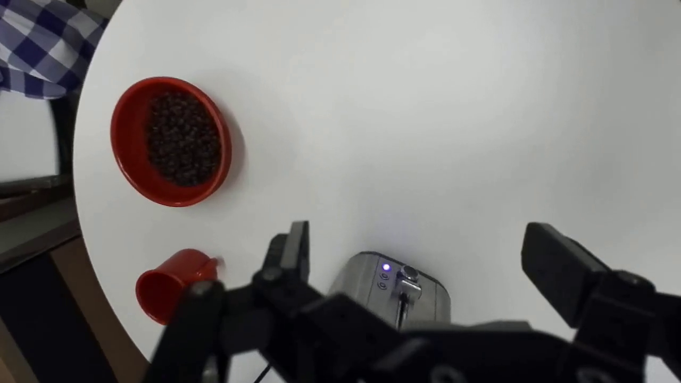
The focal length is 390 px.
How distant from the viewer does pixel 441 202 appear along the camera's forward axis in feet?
1.639

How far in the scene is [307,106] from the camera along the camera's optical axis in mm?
506

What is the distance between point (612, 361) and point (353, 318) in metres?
0.053

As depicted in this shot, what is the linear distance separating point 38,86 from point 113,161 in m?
0.495

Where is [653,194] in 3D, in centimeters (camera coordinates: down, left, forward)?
(0.2, -34.7, 43.7)

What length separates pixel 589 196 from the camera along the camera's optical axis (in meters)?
0.453

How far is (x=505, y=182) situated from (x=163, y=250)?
53.1 centimetres

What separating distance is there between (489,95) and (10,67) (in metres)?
1.035

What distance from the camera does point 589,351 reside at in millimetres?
79

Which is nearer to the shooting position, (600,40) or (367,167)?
(600,40)

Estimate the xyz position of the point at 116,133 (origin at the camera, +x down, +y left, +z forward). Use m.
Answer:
(-0.083, 0.311, 0.537)

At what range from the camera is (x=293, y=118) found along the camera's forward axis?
1.691 ft

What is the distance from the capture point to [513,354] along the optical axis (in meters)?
0.089

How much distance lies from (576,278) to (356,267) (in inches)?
15.57

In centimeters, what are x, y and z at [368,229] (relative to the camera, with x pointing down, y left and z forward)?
(5.0, -3.6, 53.6)

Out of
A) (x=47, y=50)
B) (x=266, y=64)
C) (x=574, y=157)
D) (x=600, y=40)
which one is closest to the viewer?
(x=600, y=40)

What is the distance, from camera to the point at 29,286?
0.914 metres

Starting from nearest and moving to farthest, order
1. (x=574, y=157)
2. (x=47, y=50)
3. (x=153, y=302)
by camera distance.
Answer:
(x=574, y=157)
(x=153, y=302)
(x=47, y=50)

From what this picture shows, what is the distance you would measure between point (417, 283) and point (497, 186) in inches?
6.04

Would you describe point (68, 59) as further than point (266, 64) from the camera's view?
Yes

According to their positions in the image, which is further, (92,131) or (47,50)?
(47,50)

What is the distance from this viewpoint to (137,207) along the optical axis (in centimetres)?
62.8

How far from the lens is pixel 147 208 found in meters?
0.625
